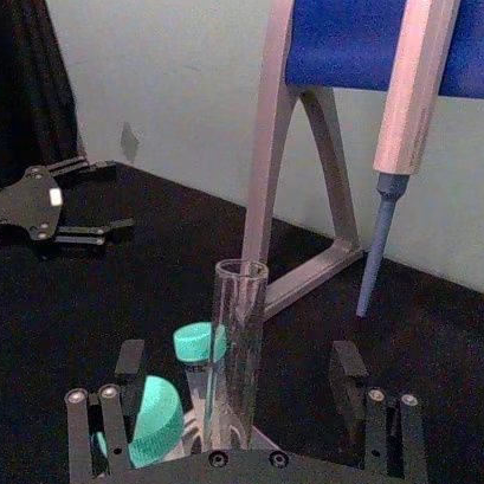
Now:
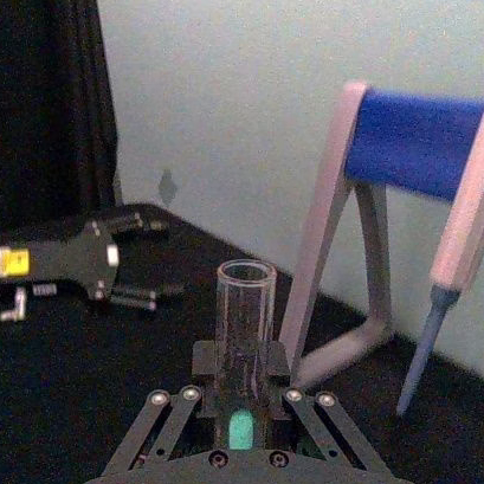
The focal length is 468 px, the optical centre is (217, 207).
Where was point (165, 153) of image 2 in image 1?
[121, 106]
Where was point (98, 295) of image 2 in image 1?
[42, 236]
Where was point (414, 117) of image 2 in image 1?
[348, 6]
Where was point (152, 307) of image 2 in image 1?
[99, 242]
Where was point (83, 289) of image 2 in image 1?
[25, 232]
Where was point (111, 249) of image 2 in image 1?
[54, 191]
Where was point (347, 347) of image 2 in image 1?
[313, 269]
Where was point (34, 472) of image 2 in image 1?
out of view
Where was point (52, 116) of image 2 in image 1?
[1, 83]
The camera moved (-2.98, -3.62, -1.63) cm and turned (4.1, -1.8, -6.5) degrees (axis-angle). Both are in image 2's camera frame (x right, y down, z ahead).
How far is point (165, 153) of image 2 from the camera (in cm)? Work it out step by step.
Match in image 1: (121, 106)
Lens distortion: small
With the camera's turn undone = (121, 106) rotated by (-4.1, 1.8, 6.5) degrees = (147, 132)
Shift in y = 132 - 153 = -21 px
Pixels from centre = 132 - 207 = -75 px
Depth = (focal length * move down - pixels from centre * move ahead) / shift = (468 * (-3.62) - (-75) * (-1.63)) / (-21) = (-1694.16 - 122.25) / (-21) = -1816.41 / (-21) = 86.5 cm
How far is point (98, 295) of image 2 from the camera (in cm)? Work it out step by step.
Match in image 1: (42, 236)
Lens distortion: small
With the camera's turn undone = (42, 236) rotated by (-4.1, 1.8, 6.5) degrees = (54, 250)
Shift in y = 250 - 295 = -45 px
Pixels from centre = 250 - 207 = 43 px
Depth = (focal length * move down - pixels from centre * move ahead) / shift = (468 * (-3.62) - 43 * (-1.63)) / (-45) = (-1694.16 - (-70.09)) / (-45) = -1624.07 / (-45) = 36.1 cm
